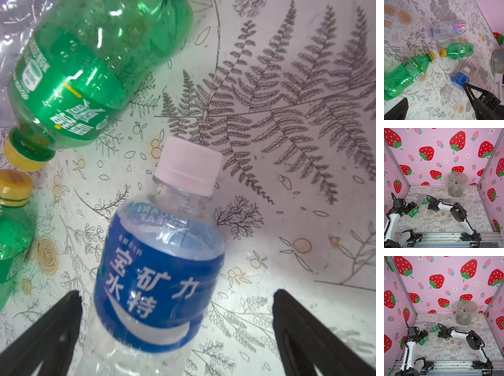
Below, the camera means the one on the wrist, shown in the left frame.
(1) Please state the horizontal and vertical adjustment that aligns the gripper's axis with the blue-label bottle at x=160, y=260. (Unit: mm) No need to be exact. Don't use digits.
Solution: left six millimetres and up twenty-two millimetres
